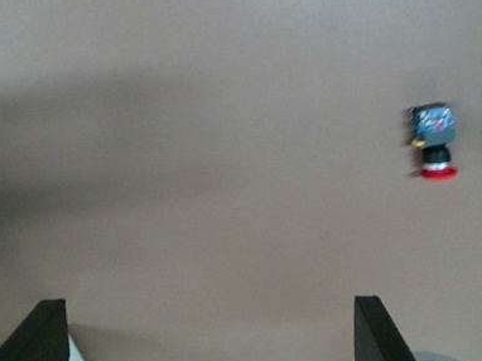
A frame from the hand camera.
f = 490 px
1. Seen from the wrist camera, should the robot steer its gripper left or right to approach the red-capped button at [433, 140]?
right
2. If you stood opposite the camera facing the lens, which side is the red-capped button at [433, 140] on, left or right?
left
